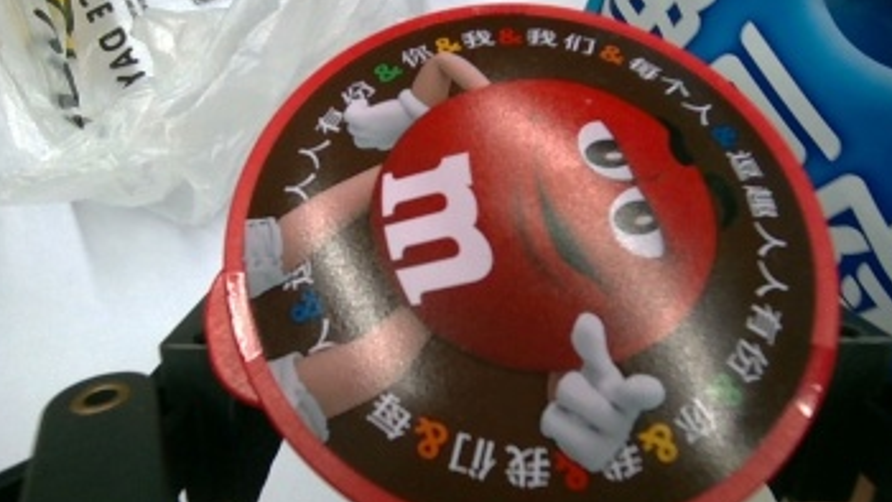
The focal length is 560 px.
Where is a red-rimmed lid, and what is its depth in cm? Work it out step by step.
Location: (528, 263)
Edges: (225, 270), (832, 270)
Apparent size = 832 − 225 = 607 px
Real size ≈ 5.8 cm
Depth = focal length × real size ÷ apparent size = 560 × 5.8 ÷ 607 = 5.4 cm
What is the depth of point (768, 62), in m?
0.13
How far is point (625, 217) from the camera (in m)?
0.05
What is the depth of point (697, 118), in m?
0.06
